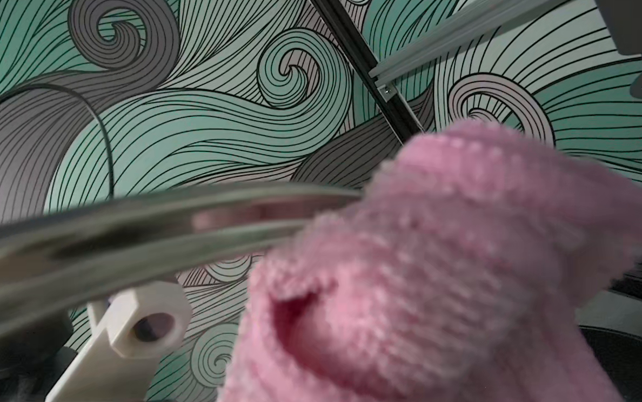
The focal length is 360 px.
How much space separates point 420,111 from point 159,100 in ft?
1.541

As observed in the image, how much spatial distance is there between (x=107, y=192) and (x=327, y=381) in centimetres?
66.8

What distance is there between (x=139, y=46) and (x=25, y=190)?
299mm

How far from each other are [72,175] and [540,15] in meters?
0.686

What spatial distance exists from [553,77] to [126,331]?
19.67 inches

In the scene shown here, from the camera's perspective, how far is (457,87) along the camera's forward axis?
1.948 feet

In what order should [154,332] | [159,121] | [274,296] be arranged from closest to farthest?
[274,296] → [154,332] → [159,121]

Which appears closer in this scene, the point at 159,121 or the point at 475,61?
the point at 475,61

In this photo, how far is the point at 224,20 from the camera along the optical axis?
651 mm

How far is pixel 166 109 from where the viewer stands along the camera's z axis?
0.627 metres

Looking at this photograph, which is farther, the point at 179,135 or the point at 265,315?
the point at 179,135

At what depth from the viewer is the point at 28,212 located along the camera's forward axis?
22.43 inches

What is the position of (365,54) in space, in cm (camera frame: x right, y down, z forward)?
(7.5, -24.3, 70.0)

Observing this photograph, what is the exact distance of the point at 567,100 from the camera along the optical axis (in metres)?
0.467

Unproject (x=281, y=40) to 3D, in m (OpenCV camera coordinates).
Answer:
(-0.075, -0.267, 0.681)

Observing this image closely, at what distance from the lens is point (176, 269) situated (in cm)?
7.3

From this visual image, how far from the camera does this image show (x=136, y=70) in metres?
0.612

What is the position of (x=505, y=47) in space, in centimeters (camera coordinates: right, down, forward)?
(21.8, -16.9, 48.7)

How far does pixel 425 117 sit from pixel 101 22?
580mm

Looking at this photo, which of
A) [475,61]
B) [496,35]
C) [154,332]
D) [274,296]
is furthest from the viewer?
[475,61]

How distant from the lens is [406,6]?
0.561 m

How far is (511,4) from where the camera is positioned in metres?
0.407
